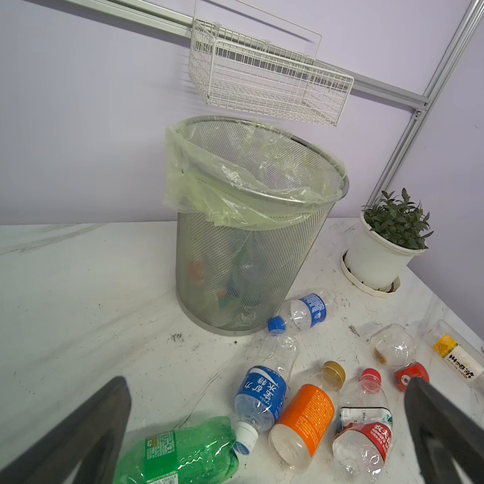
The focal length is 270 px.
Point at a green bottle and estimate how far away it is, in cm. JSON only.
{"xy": [189, 456], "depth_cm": 29.4}
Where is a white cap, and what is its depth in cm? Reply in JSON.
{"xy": [245, 432], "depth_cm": 33.4}
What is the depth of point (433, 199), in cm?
83.2
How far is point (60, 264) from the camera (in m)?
0.498
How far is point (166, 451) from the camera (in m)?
0.289
